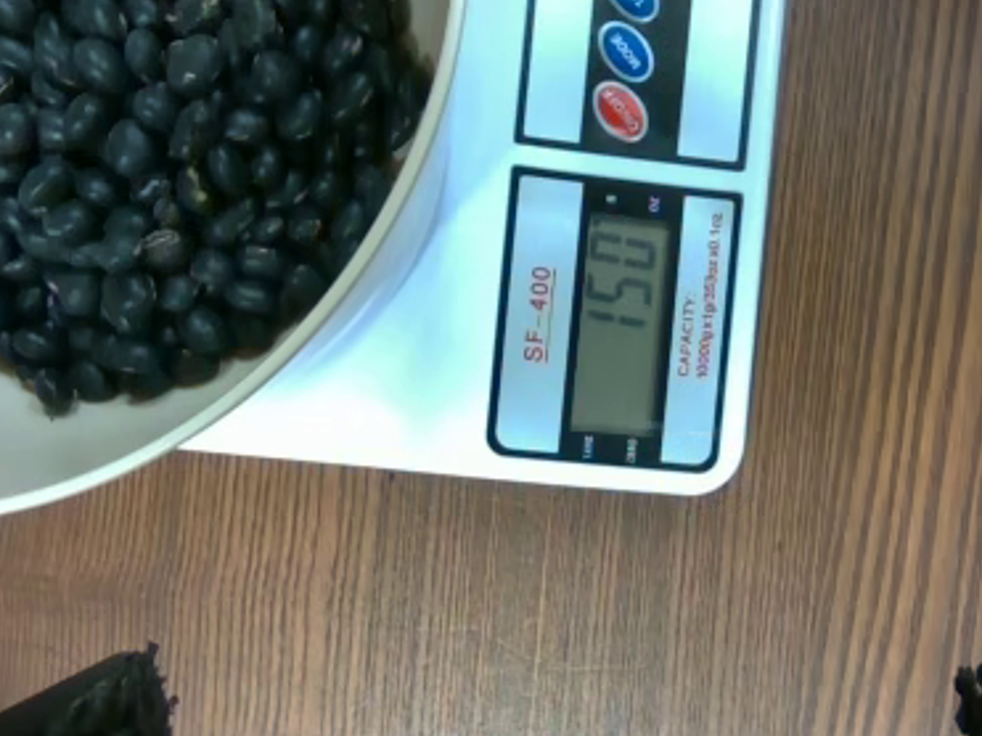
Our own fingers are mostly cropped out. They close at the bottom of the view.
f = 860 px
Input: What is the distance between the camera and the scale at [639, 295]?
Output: around 20 cm
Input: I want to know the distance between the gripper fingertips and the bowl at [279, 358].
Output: around 6 cm
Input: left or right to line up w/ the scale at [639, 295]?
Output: right
